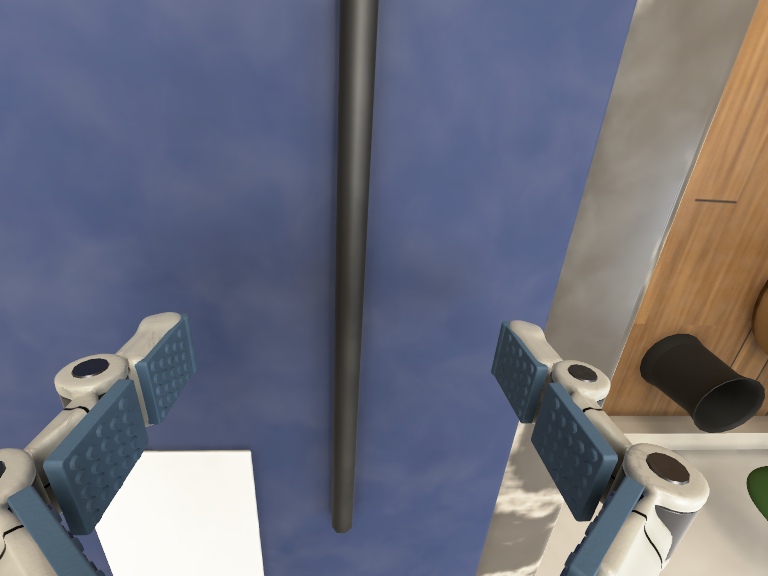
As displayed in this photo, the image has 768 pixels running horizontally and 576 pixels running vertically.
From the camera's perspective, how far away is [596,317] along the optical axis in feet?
0.704

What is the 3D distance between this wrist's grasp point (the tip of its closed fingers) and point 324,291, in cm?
5.5

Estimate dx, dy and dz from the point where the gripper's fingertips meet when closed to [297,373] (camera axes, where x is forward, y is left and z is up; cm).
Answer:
(6.8, 3.4, -2.6)

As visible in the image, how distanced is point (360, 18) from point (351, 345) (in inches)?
5.15

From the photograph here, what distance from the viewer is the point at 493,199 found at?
174 mm

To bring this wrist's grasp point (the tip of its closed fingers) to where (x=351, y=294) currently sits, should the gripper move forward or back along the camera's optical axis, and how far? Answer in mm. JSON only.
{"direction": "forward", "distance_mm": 36}

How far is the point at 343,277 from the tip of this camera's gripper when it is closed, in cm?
4.1

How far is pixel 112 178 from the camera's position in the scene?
0.159 m

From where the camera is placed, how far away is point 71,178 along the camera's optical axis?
6.21 inches

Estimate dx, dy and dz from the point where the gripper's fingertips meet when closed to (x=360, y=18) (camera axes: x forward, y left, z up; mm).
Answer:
(-8, -4, 110)

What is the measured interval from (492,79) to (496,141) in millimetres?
24

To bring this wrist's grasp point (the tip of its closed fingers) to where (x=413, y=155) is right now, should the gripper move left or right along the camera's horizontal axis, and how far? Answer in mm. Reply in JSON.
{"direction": "right", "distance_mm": 24}

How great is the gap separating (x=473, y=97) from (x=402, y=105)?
2.9 cm

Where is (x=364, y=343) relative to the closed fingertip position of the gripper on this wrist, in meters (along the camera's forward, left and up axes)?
(0.063, -0.002, -0.009)

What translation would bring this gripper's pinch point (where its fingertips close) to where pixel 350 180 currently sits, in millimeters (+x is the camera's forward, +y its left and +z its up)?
(15, 1, 62)

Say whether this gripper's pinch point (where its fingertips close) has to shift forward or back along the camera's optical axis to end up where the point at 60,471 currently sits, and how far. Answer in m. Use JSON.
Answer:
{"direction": "back", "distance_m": 0.064}

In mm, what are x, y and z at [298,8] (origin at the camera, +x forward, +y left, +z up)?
(139, 31, 101)

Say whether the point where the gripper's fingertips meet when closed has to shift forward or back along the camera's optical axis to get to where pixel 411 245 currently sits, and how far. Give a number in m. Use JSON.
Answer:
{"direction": "forward", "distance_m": 0.042}

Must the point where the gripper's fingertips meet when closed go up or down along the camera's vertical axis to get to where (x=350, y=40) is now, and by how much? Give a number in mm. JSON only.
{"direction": "up", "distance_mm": 105}

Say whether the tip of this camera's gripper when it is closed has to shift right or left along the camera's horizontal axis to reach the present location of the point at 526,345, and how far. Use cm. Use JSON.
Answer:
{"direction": "right", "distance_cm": 5.7}
